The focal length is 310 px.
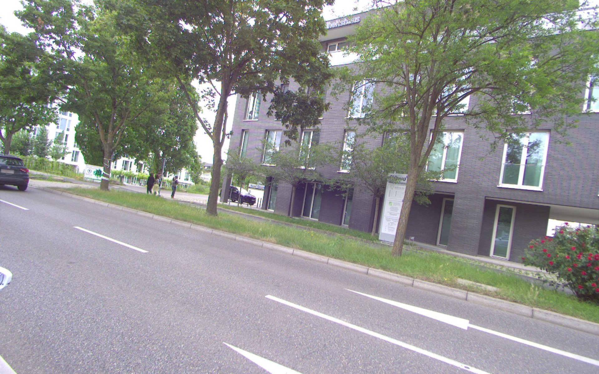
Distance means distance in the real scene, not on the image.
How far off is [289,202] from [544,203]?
47.3ft

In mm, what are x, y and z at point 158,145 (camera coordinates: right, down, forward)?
(-16629, -5626, 35887)

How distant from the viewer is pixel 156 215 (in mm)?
11135

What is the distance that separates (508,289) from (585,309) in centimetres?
119

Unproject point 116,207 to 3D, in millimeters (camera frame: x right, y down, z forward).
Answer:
(-7381, 472, 12298)

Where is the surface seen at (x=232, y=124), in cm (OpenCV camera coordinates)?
(-588, -590, 2654)

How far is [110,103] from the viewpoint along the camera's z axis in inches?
688

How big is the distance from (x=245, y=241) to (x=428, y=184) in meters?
8.99

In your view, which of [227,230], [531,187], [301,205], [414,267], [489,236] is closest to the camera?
[414,267]

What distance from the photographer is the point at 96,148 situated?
29996 mm

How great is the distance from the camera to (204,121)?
12.9 m

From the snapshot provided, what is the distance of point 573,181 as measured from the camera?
13.3 m

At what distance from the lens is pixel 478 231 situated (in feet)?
49.7

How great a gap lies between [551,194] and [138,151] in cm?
3337

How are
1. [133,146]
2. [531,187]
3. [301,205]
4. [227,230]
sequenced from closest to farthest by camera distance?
1. [227,230]
2. [531,187]
3. [301,205]
4. [133,146]

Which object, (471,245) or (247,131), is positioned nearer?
(471,245)

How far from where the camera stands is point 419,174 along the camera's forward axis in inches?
340

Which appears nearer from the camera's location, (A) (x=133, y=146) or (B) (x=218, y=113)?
(B) (x=218, y=113)

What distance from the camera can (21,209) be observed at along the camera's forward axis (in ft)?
30.2

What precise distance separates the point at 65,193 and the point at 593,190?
926 inches

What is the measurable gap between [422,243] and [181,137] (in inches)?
1144

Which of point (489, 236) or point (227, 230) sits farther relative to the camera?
point (489, 236)

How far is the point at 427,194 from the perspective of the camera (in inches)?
579
